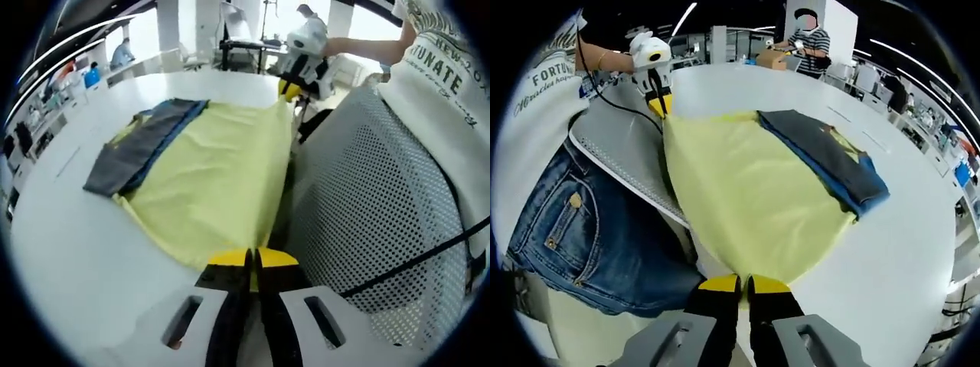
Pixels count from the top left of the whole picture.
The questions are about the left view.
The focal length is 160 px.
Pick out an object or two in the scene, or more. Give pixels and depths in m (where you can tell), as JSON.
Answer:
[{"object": "white table", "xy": [69, 245]}, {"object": "pale yellow garment", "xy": [213, 172], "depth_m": 0.244}]

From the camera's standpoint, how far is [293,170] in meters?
0.253

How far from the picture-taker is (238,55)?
1799 mm

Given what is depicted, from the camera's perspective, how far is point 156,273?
0.480 ft

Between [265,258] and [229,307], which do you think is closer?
[229,307]

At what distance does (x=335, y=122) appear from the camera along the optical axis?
19.3 cm

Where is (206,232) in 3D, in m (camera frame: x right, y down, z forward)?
(-0.054, 0.064, 0.183)

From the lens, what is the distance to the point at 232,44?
577 mm

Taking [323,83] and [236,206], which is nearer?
[236,206]

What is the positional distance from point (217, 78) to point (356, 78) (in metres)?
4.373

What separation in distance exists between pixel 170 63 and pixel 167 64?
6.6 cm

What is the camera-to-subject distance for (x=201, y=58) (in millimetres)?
2539

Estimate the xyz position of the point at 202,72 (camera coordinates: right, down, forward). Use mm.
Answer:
(-230, -507, 615)

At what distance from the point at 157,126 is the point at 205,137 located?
5.08 inches

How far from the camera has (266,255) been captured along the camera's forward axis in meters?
0.100

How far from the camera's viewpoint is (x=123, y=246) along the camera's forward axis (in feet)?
0.514

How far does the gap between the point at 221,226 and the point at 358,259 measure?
152 mm

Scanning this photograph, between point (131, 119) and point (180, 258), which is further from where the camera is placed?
point (131, 119)
